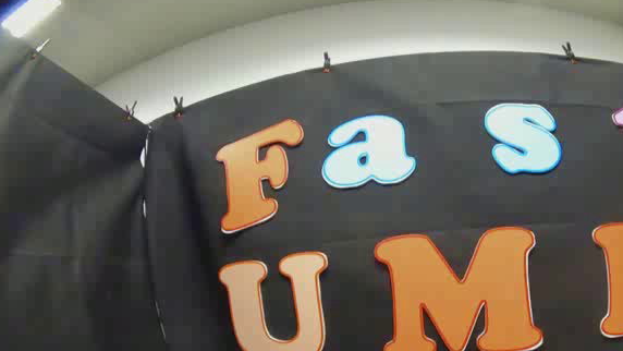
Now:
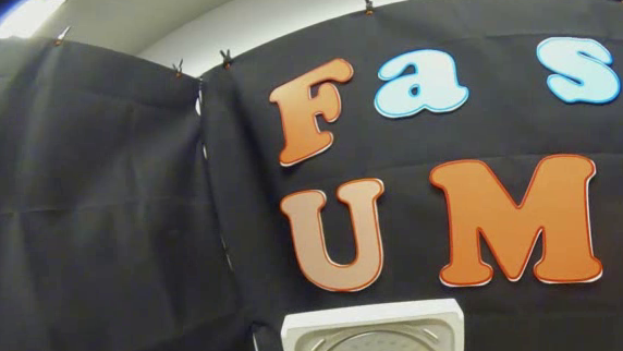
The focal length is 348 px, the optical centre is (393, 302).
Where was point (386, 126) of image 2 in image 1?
[332, 196]
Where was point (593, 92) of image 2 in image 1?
[535, 161]
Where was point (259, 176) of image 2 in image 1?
[199, 241]
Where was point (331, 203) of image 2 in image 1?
[272, 276]
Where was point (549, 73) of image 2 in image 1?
[495, 143]
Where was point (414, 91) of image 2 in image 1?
[362, 160]
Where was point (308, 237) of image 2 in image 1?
[247, 310]
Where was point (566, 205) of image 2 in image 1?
[507, 278]
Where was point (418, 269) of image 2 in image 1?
[361, 345]
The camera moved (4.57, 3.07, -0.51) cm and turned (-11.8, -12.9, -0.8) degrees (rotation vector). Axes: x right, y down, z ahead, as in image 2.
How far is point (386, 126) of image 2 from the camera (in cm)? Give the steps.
Same point in image 1: (332, 196)
Lens distortion: too large to triangulate
Depth by eye ≈ 73.9 cm
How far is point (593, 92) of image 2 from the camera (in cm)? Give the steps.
Same point in image 1: (535, 161)
Lens distortion: too large to triangulate
Depth by eye ≈ 52.4 cm
